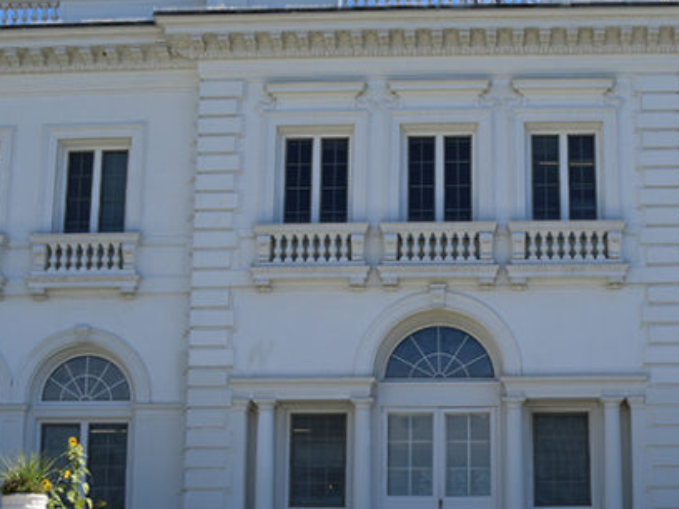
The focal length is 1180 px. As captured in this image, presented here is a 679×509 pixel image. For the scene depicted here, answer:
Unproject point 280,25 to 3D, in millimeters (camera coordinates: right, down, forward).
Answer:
(-978, -3938, 21016)

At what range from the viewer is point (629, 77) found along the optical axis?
20480 mm

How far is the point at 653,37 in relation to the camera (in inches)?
802

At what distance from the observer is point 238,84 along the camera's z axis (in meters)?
21.4

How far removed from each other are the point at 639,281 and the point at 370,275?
4.56 meters

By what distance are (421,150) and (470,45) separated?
201 cm

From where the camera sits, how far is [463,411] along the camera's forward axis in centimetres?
1976

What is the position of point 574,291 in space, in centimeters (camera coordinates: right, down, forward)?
(398, 62, 1962)

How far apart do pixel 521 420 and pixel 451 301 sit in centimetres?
232

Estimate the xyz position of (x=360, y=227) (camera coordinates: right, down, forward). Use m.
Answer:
(0.38, -0.46, 20.24)

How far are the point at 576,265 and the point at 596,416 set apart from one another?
2.58 metres

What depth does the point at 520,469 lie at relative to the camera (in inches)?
748

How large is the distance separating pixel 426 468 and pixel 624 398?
3531mm

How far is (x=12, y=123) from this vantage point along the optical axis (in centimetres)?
2239

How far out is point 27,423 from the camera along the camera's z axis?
2100 cm

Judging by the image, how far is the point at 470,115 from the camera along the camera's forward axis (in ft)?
67.9

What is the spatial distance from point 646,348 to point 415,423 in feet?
13.5

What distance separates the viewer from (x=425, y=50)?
21.0 meters
